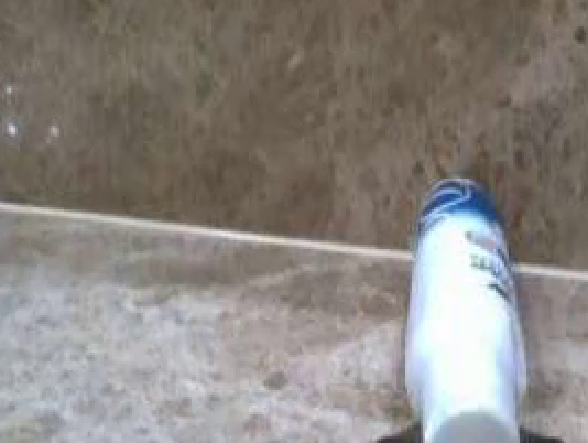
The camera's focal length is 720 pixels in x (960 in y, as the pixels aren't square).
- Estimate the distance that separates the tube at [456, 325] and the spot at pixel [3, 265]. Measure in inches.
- 10.4 inches.
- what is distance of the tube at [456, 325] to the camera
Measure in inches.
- 8.5 inches.
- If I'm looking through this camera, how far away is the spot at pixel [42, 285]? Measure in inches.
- 14.7 inches.
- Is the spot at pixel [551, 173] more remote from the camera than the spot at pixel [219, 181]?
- No.
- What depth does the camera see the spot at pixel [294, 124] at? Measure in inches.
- 14.1 inches.
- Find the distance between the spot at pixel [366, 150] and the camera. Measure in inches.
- 13.6 inches.
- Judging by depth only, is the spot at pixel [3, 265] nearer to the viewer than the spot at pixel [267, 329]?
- No.
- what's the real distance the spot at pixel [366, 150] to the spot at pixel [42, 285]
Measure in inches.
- 6.4 inches.
